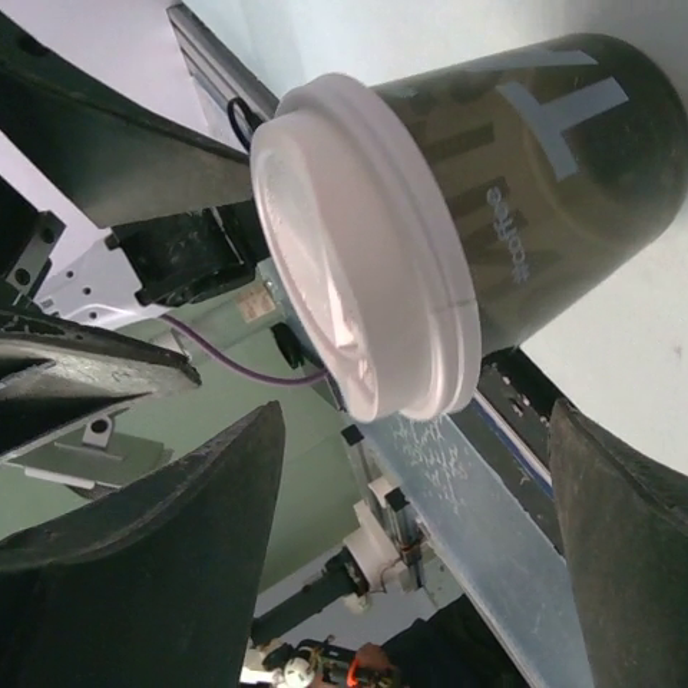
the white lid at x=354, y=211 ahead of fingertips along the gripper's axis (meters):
0.02
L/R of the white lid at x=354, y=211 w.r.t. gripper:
left
